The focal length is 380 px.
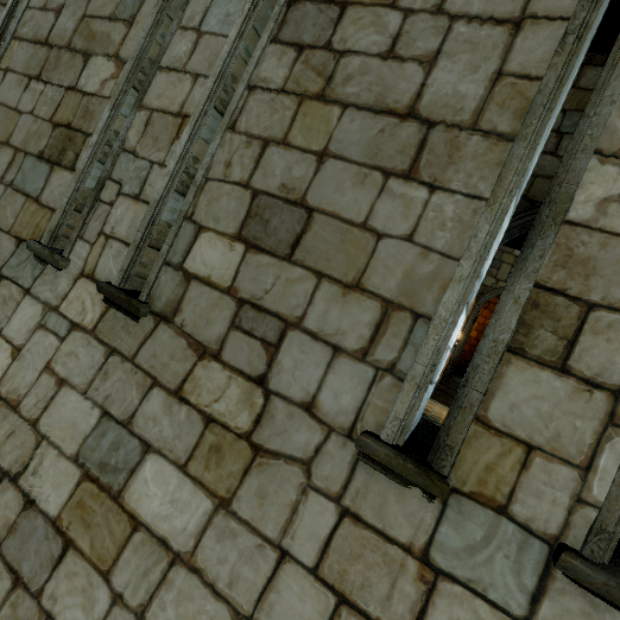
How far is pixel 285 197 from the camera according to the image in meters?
2.48

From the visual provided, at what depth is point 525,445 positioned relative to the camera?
5.81 ft

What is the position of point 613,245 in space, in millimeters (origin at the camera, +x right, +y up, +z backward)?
(1442, 308, -1761)

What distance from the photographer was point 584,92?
207 inches

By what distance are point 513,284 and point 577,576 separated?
50.5 inches

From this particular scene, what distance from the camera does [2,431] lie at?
2805mm

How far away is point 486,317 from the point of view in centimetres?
1680

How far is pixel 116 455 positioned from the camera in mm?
2462

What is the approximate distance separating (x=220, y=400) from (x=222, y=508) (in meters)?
0.59

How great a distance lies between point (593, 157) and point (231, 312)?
218 cm

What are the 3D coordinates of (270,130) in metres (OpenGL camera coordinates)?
(-0.27, 1.25, -2.61)

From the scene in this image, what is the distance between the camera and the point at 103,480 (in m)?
2.44

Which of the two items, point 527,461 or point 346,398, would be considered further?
point 346,398

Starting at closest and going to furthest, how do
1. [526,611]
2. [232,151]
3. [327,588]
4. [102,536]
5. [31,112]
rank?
1. [526,611]
2. [327,588]
3. [102,536]
4. [232,151]
5. [31,112]

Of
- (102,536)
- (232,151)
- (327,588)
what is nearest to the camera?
(327,588)

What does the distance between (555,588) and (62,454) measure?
2871mm

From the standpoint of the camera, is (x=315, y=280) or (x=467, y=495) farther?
(x=315, y=280)

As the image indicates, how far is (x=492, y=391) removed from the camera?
6.10 ft

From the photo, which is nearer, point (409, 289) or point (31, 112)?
point (409, 289)

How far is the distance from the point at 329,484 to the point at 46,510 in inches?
73.6

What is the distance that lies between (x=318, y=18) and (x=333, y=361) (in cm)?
237

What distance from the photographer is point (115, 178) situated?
311 centimetres

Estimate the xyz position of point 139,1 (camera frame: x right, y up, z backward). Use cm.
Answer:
(-152, 275, -337)
